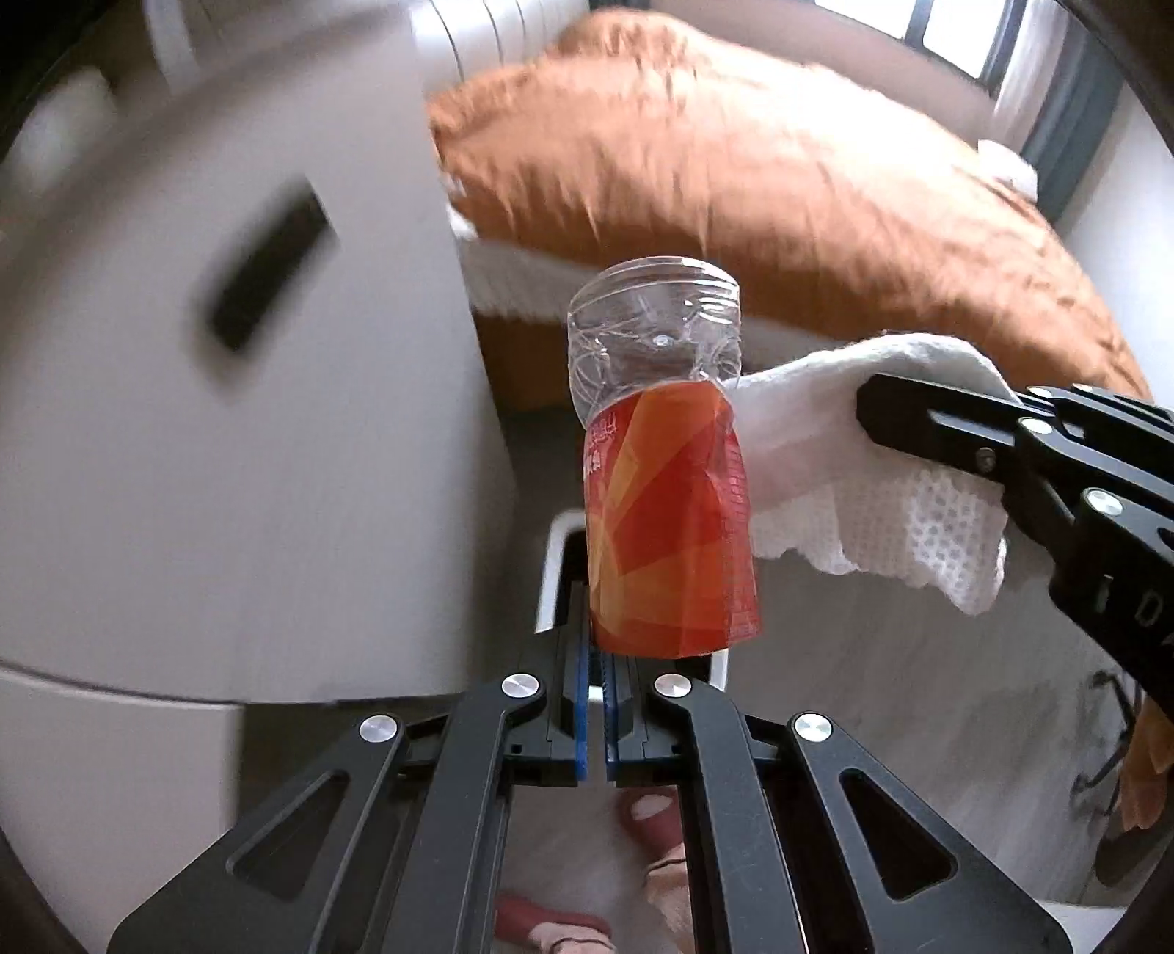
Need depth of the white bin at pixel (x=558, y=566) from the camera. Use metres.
0.488
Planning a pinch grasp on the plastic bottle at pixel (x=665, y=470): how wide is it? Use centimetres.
3.6
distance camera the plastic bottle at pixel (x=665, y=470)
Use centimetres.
8.7
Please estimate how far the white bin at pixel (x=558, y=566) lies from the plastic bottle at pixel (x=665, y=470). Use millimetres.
413
